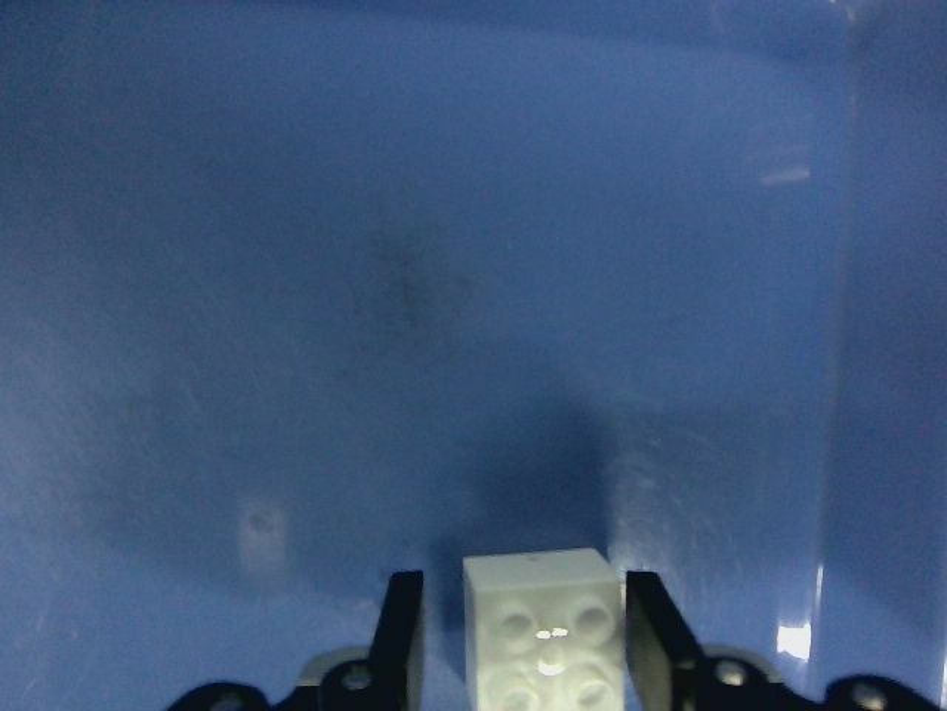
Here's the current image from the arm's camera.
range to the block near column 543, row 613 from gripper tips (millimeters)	17
